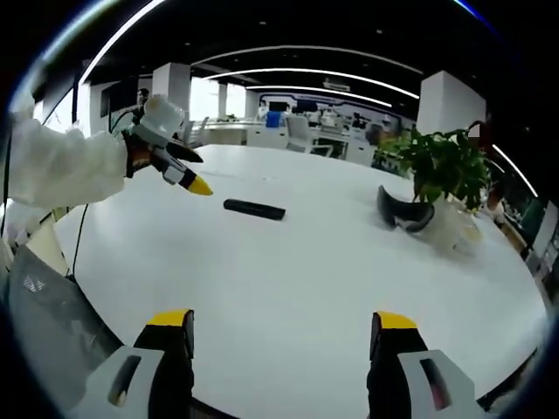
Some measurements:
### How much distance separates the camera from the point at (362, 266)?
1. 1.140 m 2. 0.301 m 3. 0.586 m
2.

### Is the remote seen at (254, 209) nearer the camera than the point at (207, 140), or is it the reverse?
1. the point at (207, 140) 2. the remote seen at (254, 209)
2.

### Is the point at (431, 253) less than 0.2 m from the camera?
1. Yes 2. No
2.

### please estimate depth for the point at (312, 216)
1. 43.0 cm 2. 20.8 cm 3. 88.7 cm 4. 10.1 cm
1.

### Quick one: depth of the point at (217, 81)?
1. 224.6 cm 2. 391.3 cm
2.

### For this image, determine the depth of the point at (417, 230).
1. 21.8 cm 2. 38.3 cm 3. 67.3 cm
2.

